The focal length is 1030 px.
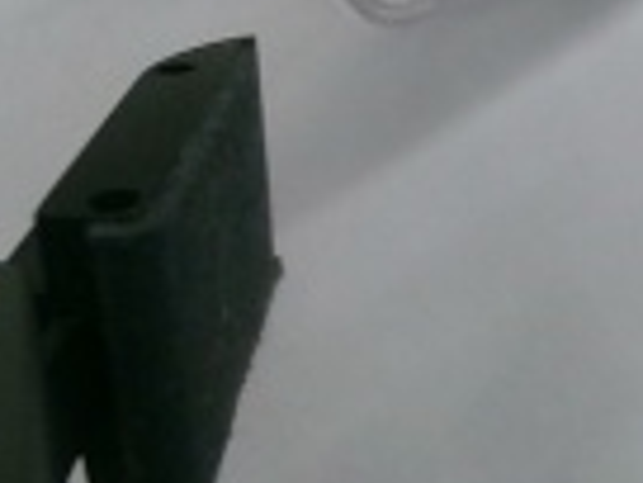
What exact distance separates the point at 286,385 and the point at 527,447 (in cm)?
3.8

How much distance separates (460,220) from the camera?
170 millimetres

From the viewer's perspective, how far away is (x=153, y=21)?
19.3cm

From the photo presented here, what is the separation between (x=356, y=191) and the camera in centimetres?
17.4

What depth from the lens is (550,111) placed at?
179mm

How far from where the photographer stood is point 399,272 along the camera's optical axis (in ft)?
0.547

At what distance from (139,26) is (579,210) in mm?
87

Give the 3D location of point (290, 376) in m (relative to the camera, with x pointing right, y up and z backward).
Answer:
(-0.004, -0.021, -0.159)

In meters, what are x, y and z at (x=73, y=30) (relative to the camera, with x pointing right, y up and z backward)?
(-0.044, 0.038, -0.193)

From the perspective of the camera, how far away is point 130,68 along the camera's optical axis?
18.8 centimetres

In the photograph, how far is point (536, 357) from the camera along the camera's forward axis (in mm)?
158

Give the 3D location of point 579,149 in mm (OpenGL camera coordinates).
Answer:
(45, 16, -175)

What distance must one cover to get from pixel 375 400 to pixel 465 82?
61 mm

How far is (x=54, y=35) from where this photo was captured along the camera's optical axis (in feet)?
0.633

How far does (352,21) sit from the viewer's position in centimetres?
19.1
